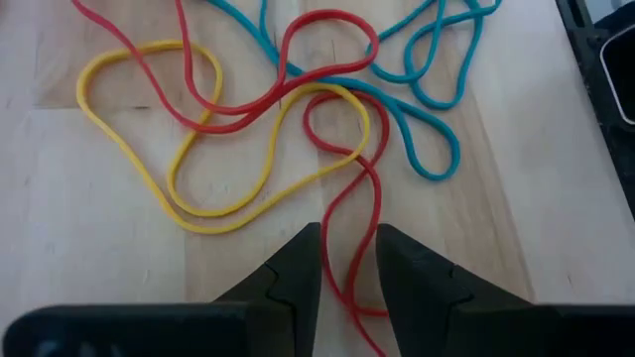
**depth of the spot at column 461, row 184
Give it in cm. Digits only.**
12.8

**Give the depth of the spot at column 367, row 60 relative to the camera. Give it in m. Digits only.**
0.121

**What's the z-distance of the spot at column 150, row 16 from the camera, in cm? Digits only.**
11.7

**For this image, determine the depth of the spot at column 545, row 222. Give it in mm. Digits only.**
132

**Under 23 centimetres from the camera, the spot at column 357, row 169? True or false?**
True.

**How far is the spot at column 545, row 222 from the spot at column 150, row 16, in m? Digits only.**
0.175

